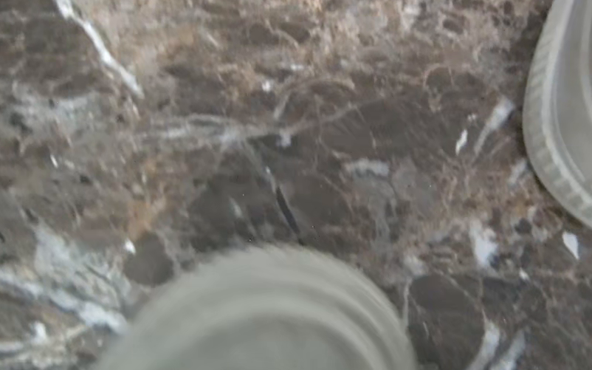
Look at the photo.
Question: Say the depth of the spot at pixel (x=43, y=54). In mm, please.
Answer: 190

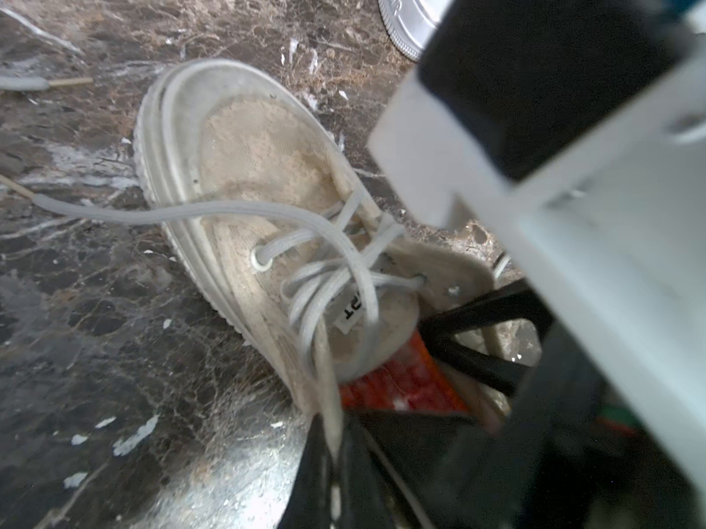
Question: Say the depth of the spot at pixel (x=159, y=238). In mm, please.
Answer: 141

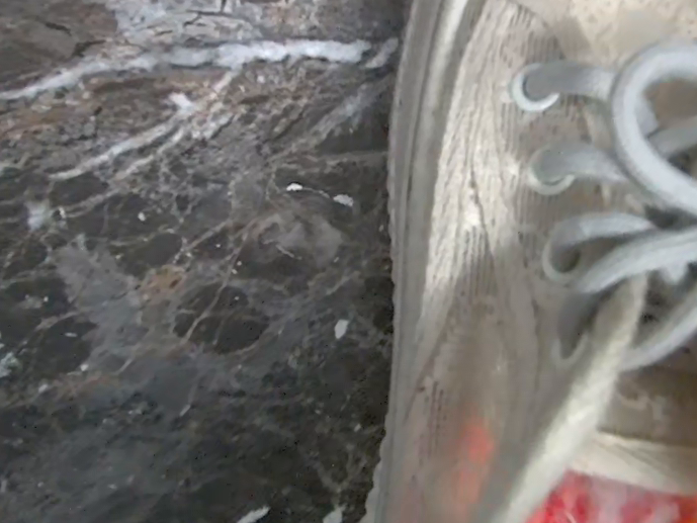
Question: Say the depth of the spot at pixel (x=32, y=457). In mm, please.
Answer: 155

